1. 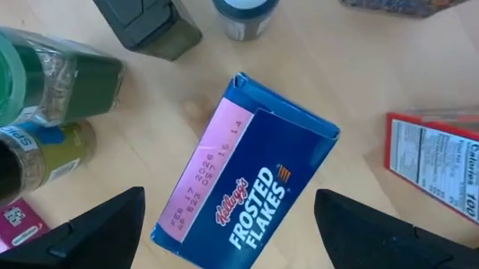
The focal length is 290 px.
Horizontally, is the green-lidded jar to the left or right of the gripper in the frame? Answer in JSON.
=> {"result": "left"}
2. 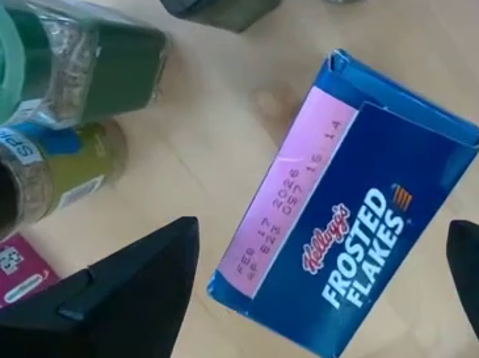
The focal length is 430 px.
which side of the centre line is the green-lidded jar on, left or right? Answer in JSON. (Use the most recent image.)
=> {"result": "left"}
